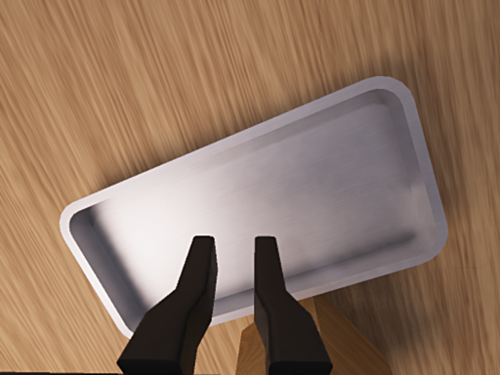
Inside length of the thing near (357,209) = 18.2 cm
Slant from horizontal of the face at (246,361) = 90°
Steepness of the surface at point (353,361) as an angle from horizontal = 90°
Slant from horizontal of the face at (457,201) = 0°
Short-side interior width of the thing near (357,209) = 8.7 cm
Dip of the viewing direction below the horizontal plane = 74°
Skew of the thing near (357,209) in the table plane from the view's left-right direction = 23°
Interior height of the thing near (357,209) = 1.7 cm
